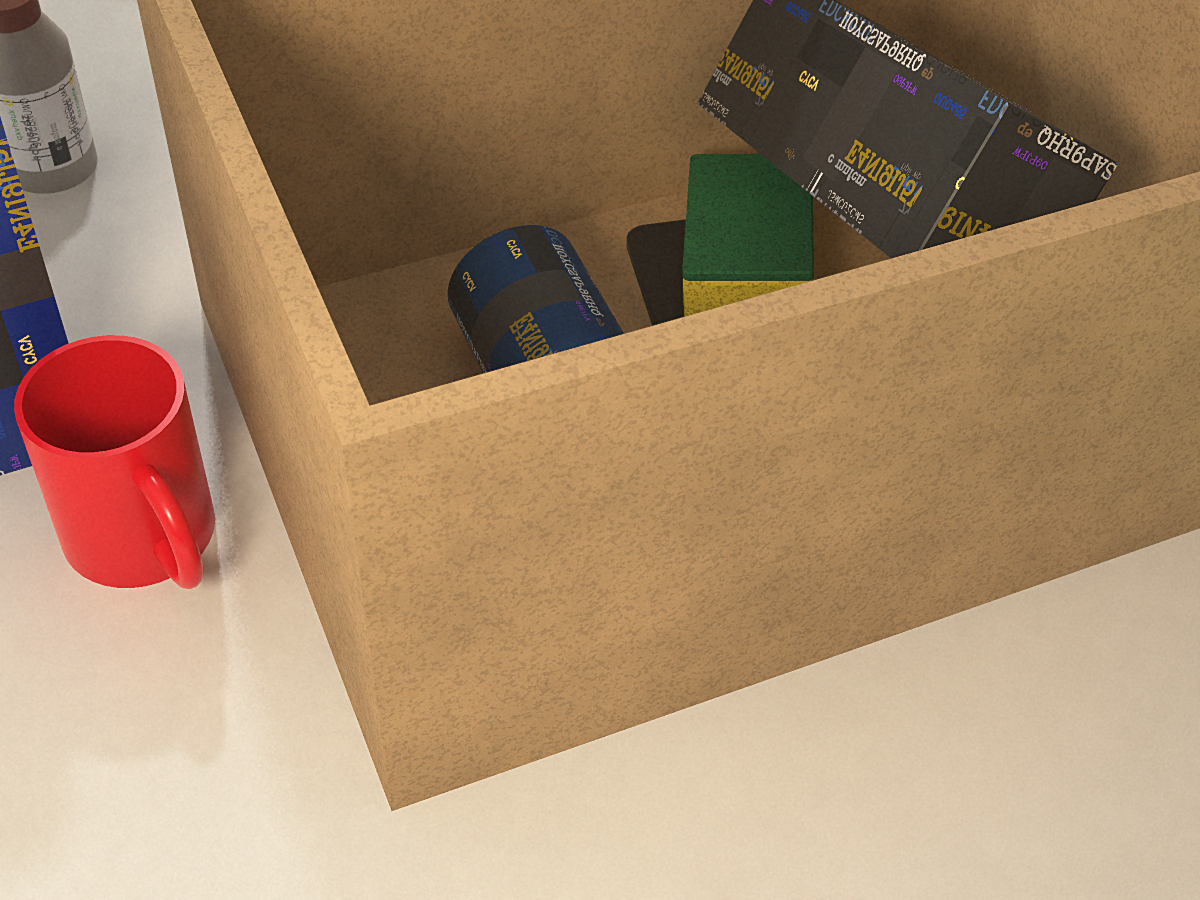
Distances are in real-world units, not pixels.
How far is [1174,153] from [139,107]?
1.792 ft

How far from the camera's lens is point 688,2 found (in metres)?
0.810

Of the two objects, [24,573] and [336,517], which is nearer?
[336,517]

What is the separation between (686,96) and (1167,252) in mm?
319

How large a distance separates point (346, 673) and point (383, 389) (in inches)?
6.78

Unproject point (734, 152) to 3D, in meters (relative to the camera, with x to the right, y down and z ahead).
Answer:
(0.071, -0.156, 0.896)

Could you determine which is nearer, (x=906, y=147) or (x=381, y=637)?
(x=381, y=637)

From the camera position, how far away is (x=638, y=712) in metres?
0.687

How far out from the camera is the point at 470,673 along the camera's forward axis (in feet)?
2.021

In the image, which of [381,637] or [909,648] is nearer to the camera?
[381,637]

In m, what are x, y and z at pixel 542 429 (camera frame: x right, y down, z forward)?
(-0.018, -0.006, 0.530)

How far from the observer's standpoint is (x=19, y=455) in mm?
764

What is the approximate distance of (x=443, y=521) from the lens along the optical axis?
54.4 centimetres

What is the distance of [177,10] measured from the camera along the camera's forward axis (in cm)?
63.3

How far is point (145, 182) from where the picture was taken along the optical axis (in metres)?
0.900

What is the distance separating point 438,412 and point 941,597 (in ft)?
0.964

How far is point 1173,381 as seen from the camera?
66.3cm
